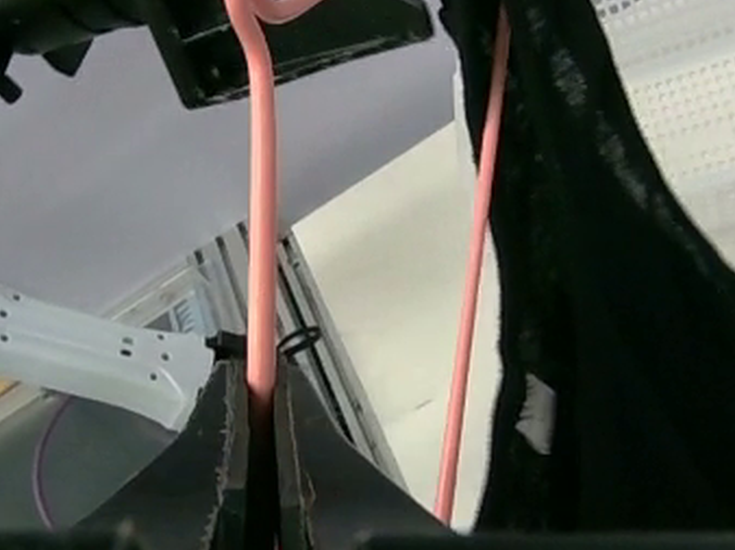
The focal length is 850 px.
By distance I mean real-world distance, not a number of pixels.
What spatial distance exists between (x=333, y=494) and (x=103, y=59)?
75.3cm

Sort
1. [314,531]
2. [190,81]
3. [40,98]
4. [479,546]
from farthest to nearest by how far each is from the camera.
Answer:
1. [40,98]
2. [190,81]
3. [314,531]
4. [479,546]

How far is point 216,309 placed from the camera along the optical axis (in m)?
0.891

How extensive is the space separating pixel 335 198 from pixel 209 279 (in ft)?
0.536

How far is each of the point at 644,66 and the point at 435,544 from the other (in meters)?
0.839

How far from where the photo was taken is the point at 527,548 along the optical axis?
1.39 inches

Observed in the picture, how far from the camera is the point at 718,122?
0.753 meters

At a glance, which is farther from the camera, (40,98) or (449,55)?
(449,55)

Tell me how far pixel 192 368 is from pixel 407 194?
1.076 feet

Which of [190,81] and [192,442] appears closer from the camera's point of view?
[192,442]

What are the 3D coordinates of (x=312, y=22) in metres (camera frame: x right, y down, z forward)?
(-0.018, -0.081, 0.274)

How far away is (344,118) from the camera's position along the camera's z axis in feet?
2.988

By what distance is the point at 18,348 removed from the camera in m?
0.579

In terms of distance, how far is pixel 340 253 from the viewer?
0.869 metres

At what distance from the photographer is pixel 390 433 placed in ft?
2.372

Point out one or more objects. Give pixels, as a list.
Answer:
- hanger [262, 161]

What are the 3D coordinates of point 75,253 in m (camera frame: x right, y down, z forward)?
(-0.320, -0.024, 0.904)

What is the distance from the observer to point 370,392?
2.484 feet
